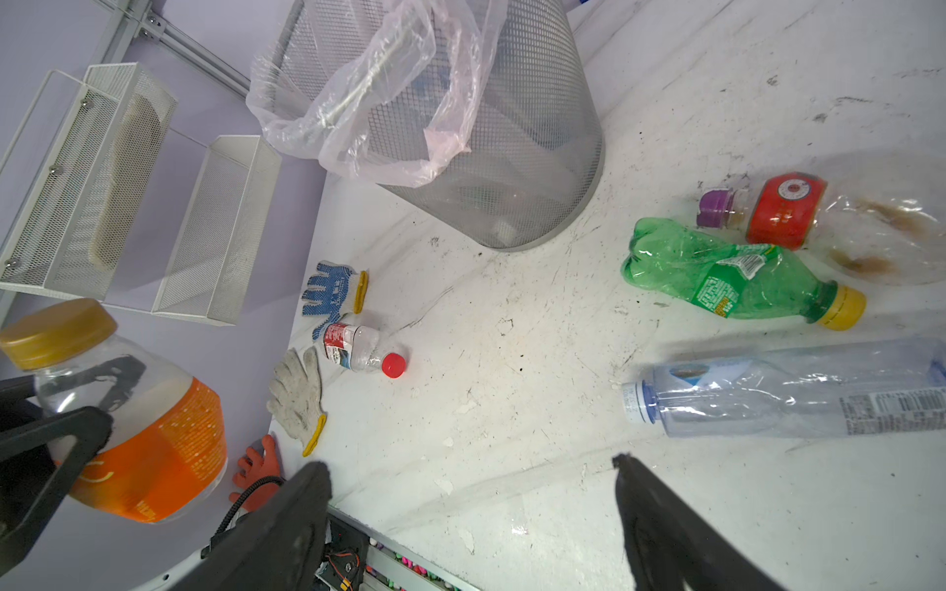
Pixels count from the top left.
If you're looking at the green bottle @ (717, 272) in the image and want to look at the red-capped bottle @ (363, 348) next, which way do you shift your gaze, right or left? left
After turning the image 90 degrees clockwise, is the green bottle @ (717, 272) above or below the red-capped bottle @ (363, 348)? below
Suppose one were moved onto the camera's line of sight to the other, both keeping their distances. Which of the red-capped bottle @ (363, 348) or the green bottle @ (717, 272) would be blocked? the red-capped bottle
